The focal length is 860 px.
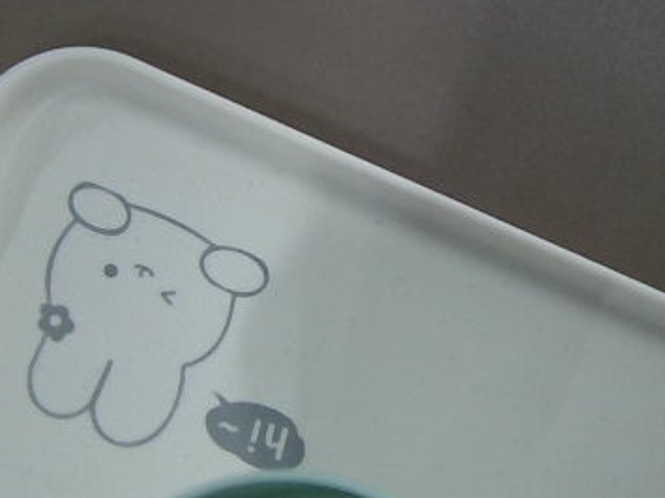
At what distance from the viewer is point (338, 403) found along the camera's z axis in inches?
9.31

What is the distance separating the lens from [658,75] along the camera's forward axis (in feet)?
0.730

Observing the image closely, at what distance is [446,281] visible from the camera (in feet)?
0.756

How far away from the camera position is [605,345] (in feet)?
0.734

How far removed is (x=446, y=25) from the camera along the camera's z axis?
23.2 centimetres

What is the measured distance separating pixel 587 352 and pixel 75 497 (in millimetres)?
144

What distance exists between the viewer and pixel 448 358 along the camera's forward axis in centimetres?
23.1

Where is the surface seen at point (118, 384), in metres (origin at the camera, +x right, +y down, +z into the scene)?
(-0.058, 0.037, 0.247)

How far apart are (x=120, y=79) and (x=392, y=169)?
7.8cm

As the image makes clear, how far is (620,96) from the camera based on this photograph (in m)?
0.224

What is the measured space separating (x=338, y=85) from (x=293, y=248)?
4.6cm

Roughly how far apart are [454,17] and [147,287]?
4.41 inches

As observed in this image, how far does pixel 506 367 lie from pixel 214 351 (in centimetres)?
7.9

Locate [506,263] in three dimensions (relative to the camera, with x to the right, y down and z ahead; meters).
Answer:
(0.046, 0.004, 0.226)

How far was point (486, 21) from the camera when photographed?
0.230 m

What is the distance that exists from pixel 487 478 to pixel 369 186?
3.30 inches

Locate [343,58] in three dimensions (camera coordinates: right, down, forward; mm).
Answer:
(3, -52, 237)

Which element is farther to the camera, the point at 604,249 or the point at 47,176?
the point at 47,176

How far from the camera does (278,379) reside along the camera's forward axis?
23.9cm
